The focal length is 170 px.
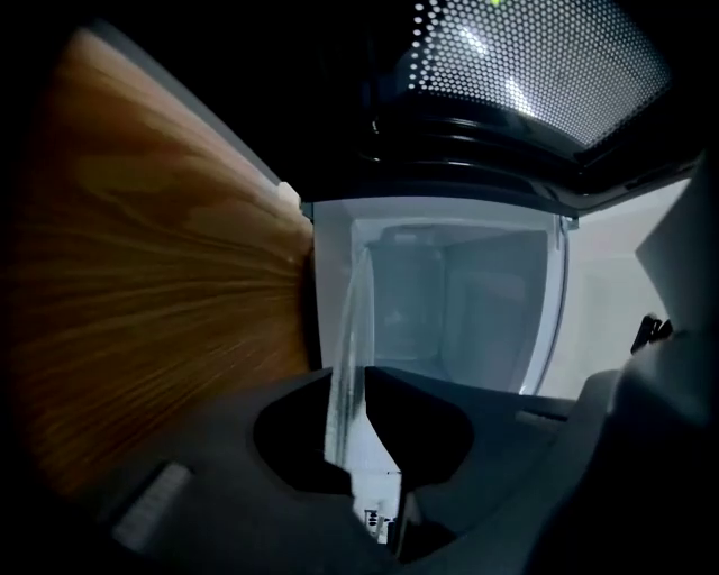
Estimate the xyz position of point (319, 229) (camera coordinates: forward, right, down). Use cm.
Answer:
(11.0, -2.8, -3.7)

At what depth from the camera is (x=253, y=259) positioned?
0.080m

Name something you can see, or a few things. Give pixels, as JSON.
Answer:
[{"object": "table", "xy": [145, 280]}]

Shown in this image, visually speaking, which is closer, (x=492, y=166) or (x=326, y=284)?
(x=492, y=166)

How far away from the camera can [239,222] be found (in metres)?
0.068

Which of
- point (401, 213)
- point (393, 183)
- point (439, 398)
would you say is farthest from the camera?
point (401, 213)

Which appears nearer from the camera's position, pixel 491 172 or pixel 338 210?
pixel 491 172

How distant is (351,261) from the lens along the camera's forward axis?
11.1 centimetres

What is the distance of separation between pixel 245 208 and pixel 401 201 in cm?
8.9

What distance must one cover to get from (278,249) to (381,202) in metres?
0.072

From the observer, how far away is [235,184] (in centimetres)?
6.1

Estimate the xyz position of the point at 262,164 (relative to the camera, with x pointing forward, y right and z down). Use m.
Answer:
(0.061, -0.045, -0.055)

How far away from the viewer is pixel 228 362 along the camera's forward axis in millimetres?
62

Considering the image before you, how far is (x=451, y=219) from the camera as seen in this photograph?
102mm

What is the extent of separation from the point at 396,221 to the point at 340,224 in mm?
38

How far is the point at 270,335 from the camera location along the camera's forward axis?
9.5cm

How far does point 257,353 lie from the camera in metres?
0.083
